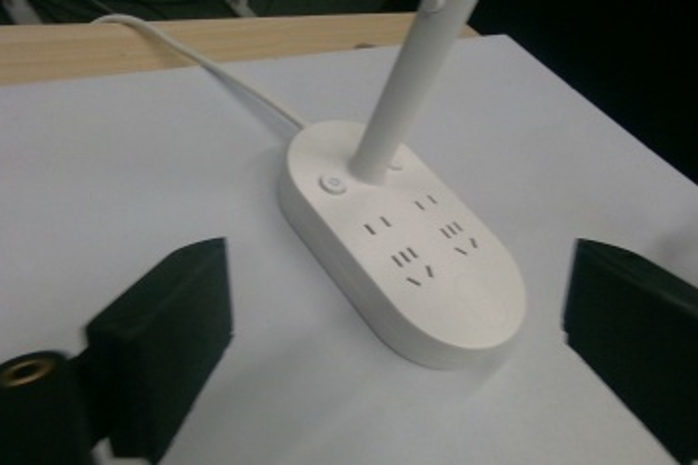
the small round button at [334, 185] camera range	24.9 cm
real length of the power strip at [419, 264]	17.0 cm
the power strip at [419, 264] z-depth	23.5 cm
